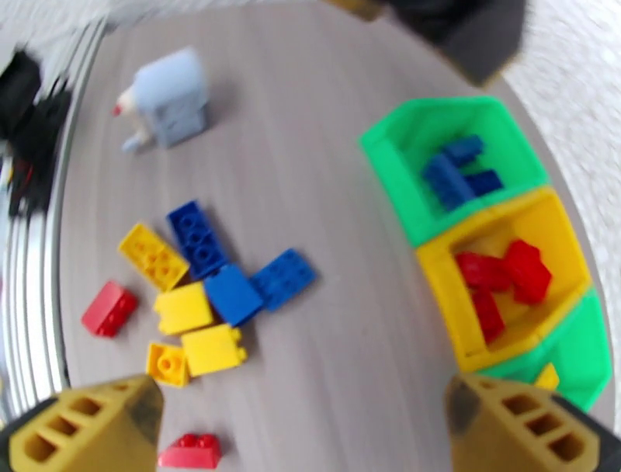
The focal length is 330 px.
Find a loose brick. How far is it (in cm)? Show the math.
Pixel: (233, 293)
Opposite edges: (216, 274), (249, 317)
Span in pixels = sqrt((249 - 216)^2 + (317 - 274)^2) = 54 px
Physical span: about 4.1 cm
Distance = focal length * physical span / span in pixels = 330 * 4.1 / 54 = 25.1 cm
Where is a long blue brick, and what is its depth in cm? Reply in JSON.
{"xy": [196, 237], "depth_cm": 26.3}
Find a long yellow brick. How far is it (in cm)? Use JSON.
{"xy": [152, 255], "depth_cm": 25.2}
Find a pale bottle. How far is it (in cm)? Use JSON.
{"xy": [170, 98], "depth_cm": 24.9}
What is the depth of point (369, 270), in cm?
29.2
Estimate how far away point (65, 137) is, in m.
0.292
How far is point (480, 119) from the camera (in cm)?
32.5
